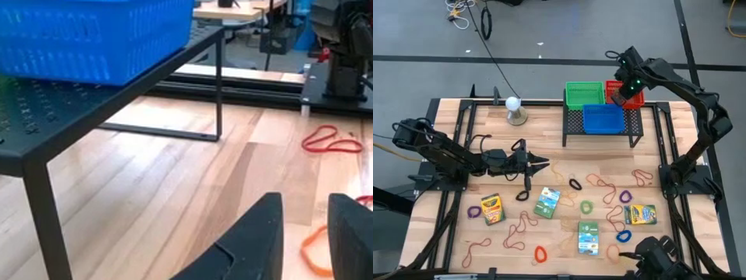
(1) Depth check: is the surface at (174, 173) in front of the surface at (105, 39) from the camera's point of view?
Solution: no
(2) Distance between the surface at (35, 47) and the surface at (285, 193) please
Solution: Straight line: 250 mm.
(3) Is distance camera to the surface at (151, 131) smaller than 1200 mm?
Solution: yes
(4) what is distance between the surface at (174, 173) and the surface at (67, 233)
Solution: Just about 125 mm.
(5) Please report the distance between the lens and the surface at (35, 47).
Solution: 280 mm.
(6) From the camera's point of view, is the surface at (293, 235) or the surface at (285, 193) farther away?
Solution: That would be the surface at (285, 193).
